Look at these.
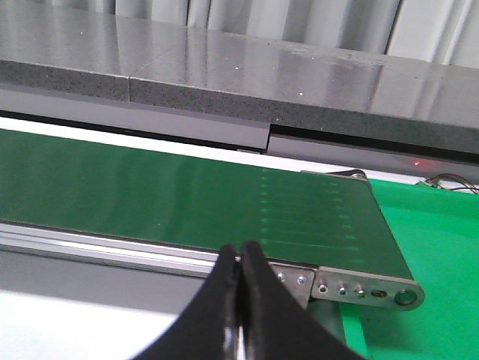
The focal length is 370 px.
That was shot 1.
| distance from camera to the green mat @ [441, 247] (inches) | 17.2 |
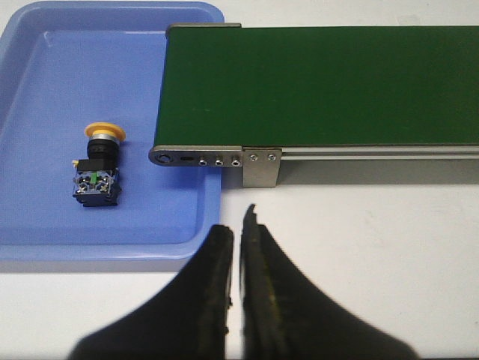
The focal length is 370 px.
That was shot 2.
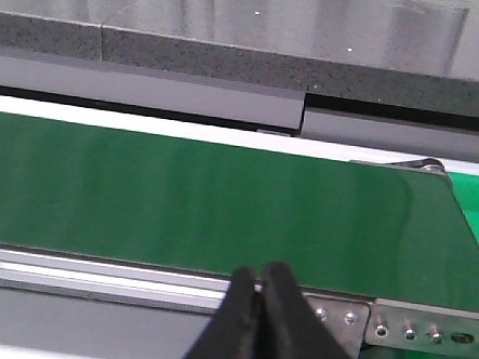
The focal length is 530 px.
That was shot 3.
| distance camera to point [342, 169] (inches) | 15.5 |
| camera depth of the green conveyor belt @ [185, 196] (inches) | 13.4 |
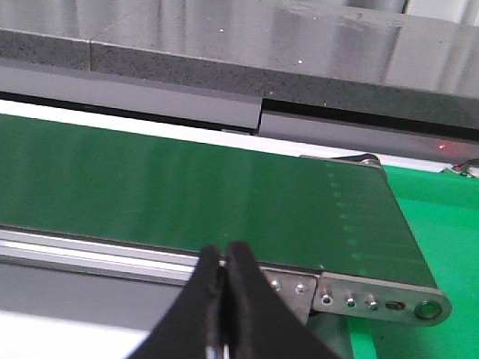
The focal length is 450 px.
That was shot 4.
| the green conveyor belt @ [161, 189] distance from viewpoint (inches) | 13.2 |
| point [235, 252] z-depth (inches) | 4.2 |
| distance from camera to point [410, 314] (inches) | 11.3 |
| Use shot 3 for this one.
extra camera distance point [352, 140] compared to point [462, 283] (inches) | 12.3 |
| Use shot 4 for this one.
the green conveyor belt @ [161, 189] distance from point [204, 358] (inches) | 10.7 |
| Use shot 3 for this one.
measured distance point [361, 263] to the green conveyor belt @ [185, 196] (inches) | 4.6 |
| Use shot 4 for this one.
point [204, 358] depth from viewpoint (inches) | 2.7 |
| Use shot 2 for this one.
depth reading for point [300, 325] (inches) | 2.5 |
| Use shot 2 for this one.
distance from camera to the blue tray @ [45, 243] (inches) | 13.3 |
